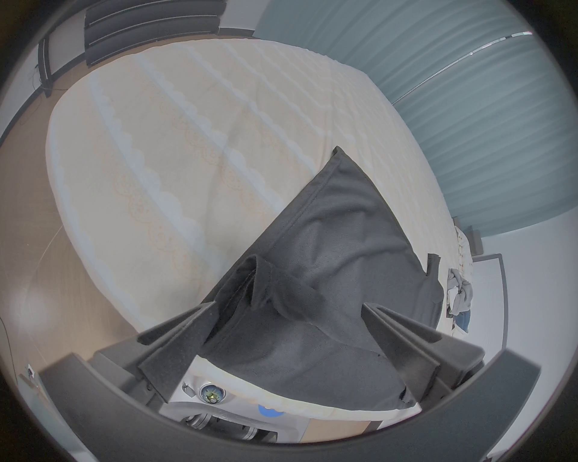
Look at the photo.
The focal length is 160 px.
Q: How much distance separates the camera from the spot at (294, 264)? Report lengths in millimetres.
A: 143 mm
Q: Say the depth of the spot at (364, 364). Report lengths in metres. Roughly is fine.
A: 0.16 m
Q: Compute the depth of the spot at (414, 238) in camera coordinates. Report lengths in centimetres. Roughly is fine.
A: 32 cm
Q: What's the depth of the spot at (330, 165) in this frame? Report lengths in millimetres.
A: 193 mm
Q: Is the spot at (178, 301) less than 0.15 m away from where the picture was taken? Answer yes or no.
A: yes
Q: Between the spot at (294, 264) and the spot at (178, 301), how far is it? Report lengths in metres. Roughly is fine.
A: 0.10 m
